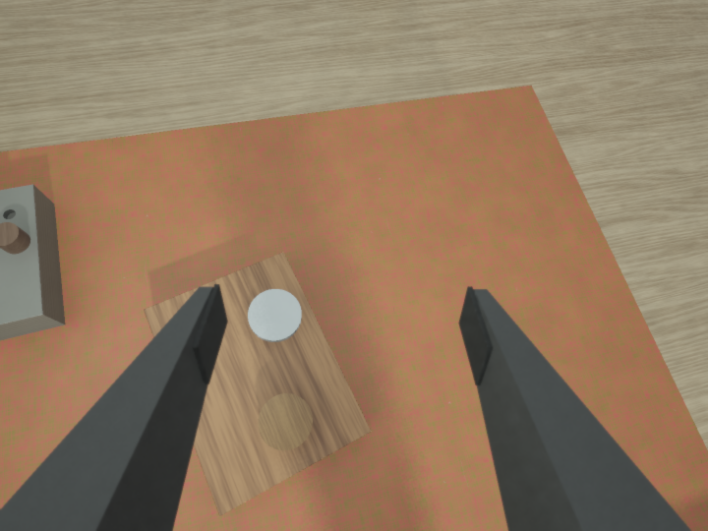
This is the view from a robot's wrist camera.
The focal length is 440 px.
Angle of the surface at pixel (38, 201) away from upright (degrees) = 1
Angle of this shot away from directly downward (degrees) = 22
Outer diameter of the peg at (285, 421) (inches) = 2
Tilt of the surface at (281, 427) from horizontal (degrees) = 0
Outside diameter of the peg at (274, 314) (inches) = 2
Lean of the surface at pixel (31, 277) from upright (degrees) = 90
